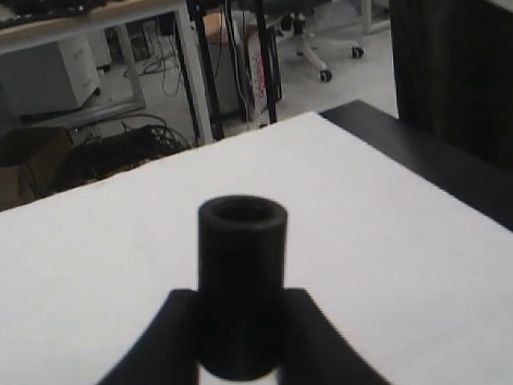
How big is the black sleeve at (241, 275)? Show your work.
Real size ~ 3.8 cm
Endpoints: (240, 381), (243, 195)
Size in pixels = sqrt((243 - 240)**2 + (381 - 195)**2) = 186 px
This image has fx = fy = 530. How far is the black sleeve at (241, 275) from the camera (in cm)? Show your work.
Distance = focal length * real size / size in pixels = 530 * 3.8 / 186 = 10.8 cm
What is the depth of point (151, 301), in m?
0.461
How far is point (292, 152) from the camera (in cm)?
65.8
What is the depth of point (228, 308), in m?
0.104
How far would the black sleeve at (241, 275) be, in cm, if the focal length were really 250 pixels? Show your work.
Distance = focal length * real size / size in pixels = 250 * 3.8 / 186 = 5.1 cm
